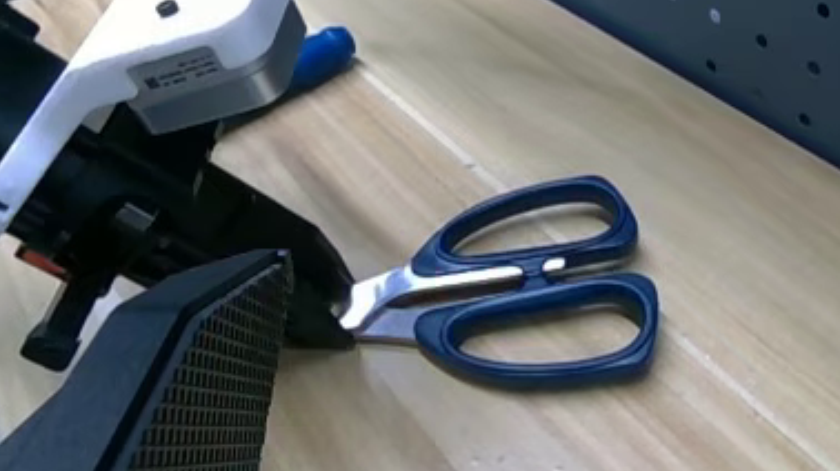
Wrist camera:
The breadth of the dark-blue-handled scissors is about 96 millimeters.
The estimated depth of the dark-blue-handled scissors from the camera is 300 millimeters.
